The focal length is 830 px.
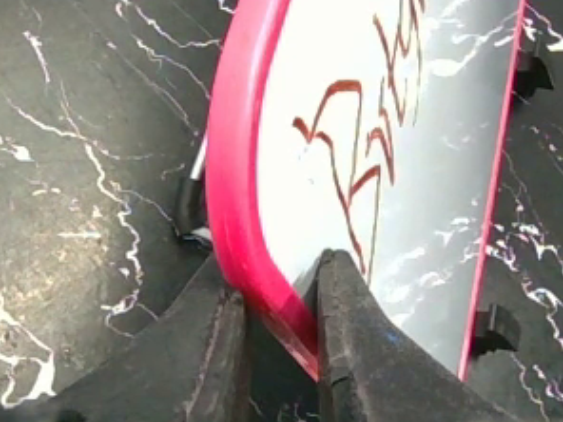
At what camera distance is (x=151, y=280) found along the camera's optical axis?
36.5cm

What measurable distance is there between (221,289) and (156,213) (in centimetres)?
26.0

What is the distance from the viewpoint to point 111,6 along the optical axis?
395 millimetres

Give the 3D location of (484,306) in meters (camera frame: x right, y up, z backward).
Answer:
(0.101, -0.047, -0.410)

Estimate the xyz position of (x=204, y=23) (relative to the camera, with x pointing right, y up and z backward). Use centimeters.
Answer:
(-3.8, 9.4, -40.8)

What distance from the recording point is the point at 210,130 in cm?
10.4

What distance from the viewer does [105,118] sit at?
1.241 ft

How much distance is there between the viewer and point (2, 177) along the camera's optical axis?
1.171 feet

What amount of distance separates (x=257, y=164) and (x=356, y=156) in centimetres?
5.4

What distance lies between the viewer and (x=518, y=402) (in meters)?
0.401

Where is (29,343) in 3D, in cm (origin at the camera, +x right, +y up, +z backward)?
(-10.3, -5.4, -34.2)

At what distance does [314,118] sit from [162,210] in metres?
0.253

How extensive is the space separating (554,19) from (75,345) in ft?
1.074

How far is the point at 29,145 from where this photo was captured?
365 millimetres

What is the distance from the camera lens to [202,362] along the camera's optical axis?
0.093 m

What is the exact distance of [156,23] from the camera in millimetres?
400
